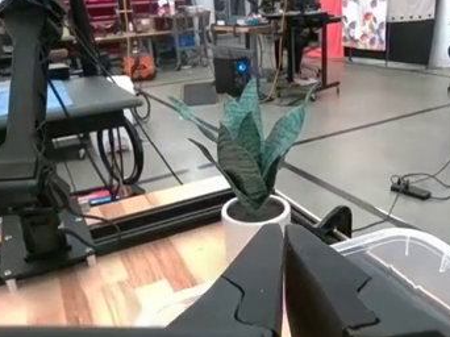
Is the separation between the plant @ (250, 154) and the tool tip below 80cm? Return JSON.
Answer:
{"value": true}
